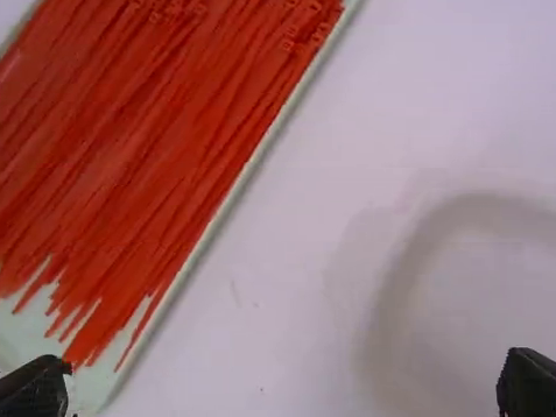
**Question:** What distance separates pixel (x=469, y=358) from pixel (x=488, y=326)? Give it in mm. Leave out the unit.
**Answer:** 20

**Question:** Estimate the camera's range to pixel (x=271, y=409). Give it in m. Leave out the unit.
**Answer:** 0.262

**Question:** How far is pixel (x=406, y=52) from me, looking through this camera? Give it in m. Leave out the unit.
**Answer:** 0.307

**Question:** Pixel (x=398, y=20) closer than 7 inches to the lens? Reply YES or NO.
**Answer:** NO

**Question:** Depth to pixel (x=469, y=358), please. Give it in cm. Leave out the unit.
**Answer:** 24.3

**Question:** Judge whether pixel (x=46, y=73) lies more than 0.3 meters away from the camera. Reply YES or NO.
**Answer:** YES

